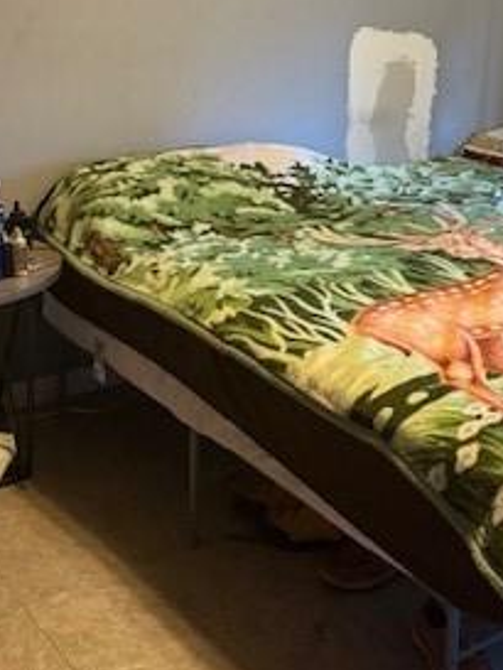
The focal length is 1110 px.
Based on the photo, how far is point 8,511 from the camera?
2959 mm

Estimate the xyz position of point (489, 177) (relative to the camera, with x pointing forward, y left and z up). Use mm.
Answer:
(3712, -815, 535)

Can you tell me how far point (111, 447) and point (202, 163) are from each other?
2.88ft

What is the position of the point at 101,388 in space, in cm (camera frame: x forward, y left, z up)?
(363, 47, -16)

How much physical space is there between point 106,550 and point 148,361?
458 millimetres

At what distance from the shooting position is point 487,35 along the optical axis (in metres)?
4.13

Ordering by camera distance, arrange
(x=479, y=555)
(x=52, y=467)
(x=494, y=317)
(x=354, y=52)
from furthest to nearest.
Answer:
(x=354, y=52), (x=52, y=467), (x=494, y=317), (x=479, y=555)

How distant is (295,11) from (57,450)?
161cm

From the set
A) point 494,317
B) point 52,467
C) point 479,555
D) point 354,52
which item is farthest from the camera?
point 354,52

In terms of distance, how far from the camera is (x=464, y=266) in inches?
111

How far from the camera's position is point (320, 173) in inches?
139

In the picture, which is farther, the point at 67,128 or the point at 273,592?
the point at 67,128

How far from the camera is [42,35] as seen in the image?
3.18 meters

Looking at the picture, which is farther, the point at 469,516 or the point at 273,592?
the point at 273,592

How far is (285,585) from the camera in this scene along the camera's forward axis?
8.67 feet

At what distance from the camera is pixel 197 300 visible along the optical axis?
2.58m

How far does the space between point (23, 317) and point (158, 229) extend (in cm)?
67

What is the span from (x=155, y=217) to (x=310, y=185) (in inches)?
23.6

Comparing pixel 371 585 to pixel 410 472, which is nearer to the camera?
pixel 410 472

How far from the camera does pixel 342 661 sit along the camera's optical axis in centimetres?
240

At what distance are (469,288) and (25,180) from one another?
55.6 inches

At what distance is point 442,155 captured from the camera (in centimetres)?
415

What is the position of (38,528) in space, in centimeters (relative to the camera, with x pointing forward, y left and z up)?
(288, 52, -47)
